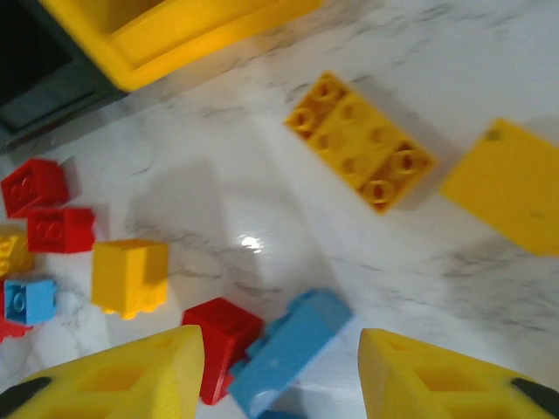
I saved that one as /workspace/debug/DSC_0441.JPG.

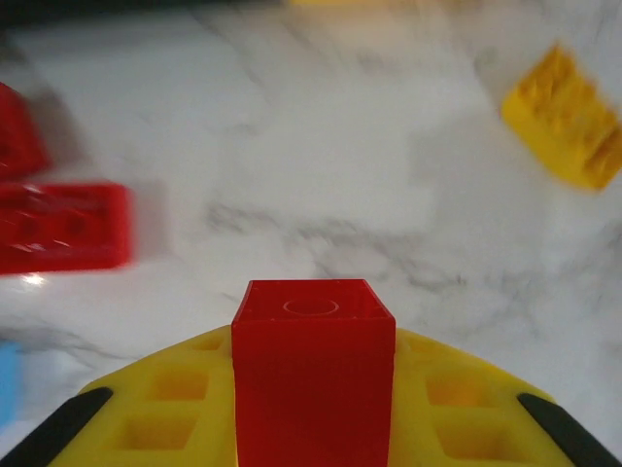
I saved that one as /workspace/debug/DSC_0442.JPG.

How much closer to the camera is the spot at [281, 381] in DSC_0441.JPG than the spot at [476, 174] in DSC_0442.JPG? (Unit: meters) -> 0.031 m.
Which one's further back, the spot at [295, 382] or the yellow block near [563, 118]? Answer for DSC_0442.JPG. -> The yellow block near [563, 118].
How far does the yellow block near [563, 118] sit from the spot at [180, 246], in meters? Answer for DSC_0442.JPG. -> 0.174 m.
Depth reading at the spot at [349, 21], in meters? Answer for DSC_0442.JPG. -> 0.170 m.
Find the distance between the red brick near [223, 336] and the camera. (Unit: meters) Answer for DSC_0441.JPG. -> 0.164 m.
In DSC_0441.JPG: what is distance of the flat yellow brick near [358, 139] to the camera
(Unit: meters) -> 0.146 m.
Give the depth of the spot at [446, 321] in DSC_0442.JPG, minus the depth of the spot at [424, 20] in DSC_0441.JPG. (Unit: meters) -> 0.029 m.
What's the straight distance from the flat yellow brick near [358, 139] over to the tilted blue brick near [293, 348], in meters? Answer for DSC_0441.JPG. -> 0.094 m.
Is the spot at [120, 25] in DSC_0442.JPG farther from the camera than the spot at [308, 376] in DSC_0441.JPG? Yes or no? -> No.
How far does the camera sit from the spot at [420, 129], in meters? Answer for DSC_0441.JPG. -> 0.153 m.
